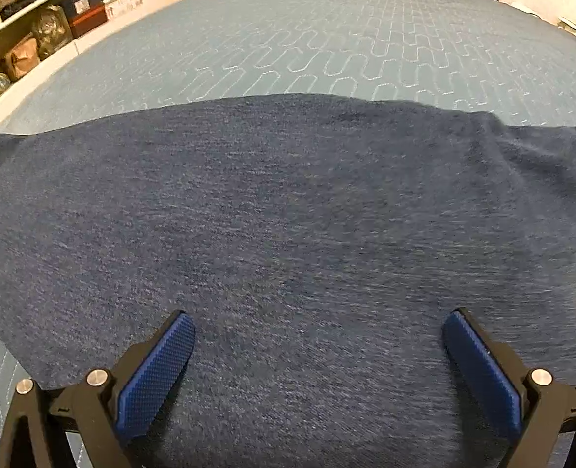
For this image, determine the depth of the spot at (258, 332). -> About 113 mm
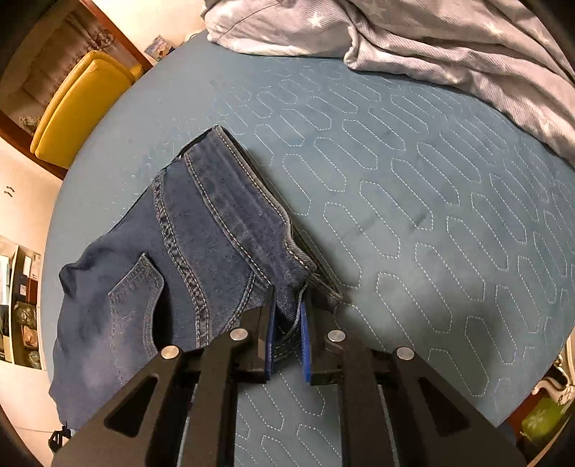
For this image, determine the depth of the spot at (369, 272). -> About 141 mm
